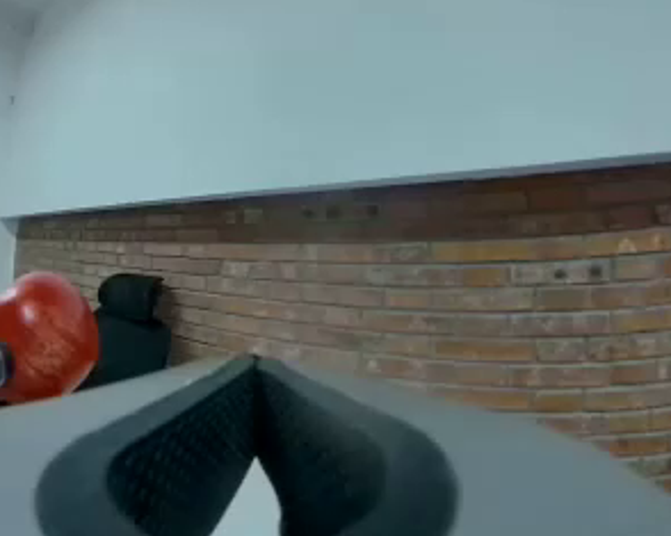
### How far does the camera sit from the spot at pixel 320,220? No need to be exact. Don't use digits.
Ninety-five centimetres.

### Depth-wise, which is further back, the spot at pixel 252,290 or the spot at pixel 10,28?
The spot at pixel 10,28.

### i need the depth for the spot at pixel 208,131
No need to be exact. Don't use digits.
Ninety-one centimetres.

